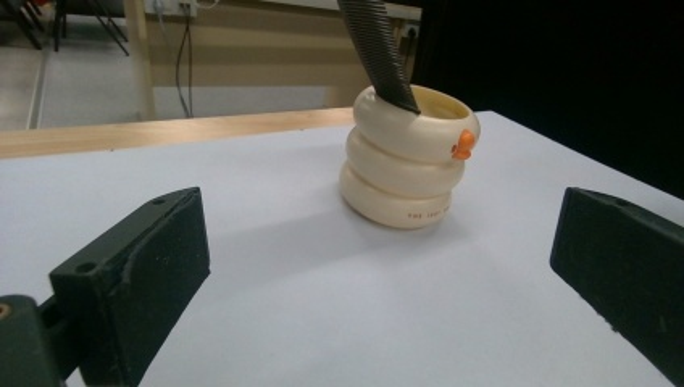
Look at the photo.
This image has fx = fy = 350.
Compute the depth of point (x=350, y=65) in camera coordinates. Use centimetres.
about 177.8 centimetres
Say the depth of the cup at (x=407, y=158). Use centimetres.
about 26.1 centimetres
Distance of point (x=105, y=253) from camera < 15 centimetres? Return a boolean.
true
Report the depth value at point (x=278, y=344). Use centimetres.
about 19.5 centimetres
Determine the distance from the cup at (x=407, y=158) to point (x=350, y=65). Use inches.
about 64.6 inches
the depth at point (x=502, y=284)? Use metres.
about 0.268 metres
